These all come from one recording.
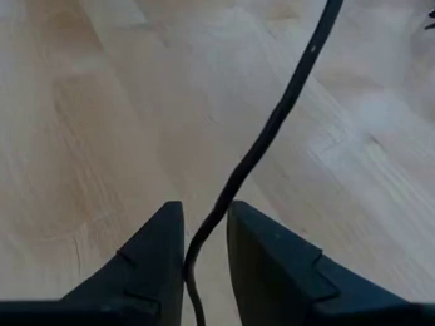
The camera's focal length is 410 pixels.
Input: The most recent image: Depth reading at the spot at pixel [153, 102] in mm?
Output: roughly 247 mm
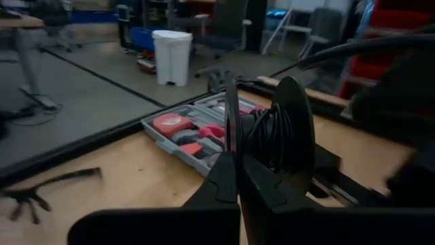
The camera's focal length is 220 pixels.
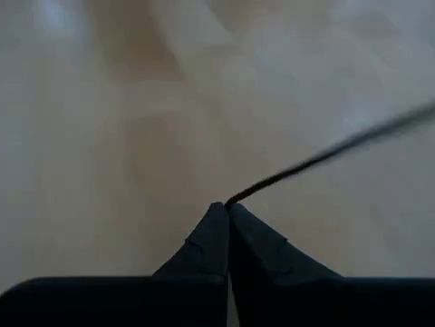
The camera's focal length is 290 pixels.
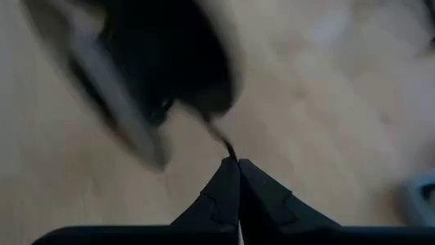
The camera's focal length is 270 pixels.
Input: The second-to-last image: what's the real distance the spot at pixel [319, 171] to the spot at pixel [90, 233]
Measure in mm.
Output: roughly 99 mm
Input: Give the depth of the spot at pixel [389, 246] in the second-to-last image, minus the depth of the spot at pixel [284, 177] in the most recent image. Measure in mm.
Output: -73 mm
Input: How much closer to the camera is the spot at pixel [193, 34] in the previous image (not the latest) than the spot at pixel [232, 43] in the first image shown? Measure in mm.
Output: 108 mm
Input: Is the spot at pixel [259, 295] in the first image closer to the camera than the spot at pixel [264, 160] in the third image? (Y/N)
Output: Y
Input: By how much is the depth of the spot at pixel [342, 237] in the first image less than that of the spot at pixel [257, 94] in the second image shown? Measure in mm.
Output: 421 mm
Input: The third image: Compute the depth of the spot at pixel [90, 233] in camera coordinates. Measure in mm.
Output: roughly 107 mm
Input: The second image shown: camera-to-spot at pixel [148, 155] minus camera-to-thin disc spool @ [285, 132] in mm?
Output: roughly 230 mm
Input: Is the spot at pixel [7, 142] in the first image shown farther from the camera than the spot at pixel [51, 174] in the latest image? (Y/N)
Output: Y
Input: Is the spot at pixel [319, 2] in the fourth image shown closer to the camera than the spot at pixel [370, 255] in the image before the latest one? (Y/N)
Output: N
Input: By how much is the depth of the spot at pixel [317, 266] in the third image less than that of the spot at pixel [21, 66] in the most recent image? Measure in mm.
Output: 147 mm
